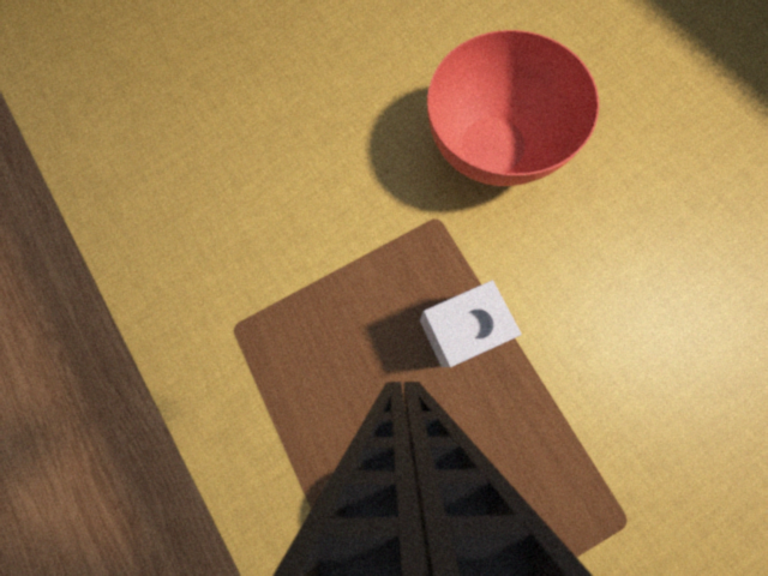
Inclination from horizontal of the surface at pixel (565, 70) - 79°
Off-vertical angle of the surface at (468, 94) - 41°
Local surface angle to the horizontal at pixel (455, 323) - 0°
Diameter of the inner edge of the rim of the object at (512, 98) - 14.2 centimeters
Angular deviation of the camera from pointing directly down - 13°
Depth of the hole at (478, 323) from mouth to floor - 1.0 centimeters
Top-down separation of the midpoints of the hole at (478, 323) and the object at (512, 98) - 19.8 centimeters
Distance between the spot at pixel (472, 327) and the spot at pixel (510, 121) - 23.5 centimeters
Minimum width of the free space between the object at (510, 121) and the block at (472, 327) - 8.9 centimeters
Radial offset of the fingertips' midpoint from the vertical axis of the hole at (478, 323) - 7.0 centimeters
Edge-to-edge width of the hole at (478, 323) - 2.4 centimeters
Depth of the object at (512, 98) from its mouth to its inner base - 6.5 centimeters
